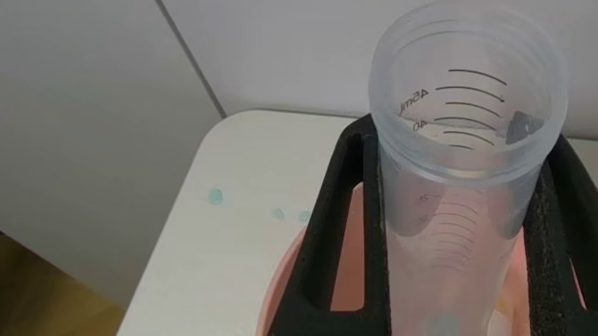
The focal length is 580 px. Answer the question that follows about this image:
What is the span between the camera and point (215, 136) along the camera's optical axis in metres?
0.368

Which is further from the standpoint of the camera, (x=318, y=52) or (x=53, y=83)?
(x=53, y=83)

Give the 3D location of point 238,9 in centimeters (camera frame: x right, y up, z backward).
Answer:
(-2.8, 7.8, -29.0)

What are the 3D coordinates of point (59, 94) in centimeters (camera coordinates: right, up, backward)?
(-15.8, 5.0, -42.0)

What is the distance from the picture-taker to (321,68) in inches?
12.30

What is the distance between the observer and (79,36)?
0.349 metres

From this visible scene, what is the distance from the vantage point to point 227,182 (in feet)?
1.147

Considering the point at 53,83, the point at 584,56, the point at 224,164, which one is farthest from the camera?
the point at 53,83

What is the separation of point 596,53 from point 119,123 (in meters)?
0.322

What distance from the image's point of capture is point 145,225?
0.623m

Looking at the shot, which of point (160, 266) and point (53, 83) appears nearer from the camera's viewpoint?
point (160, 266)

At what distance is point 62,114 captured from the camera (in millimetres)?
447

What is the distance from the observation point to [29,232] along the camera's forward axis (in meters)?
0.768

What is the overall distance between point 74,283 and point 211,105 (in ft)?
3.356

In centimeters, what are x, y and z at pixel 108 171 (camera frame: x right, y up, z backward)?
(-15.6, -0.3, -51.9)

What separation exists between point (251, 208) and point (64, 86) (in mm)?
162

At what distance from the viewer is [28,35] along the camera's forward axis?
36.3cm

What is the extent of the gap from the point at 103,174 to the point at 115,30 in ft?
0.734

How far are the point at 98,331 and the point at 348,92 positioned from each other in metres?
1.040

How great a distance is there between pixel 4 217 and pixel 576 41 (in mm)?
679

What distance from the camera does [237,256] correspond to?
324 mm

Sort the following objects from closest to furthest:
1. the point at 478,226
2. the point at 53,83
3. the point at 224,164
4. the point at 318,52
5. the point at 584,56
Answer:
the point at 478,226 → the point at 584,56 → the point at 318,52 → the point at 224,164 → the point at 53,83

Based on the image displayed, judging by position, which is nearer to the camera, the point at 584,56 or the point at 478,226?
the point at 478,226
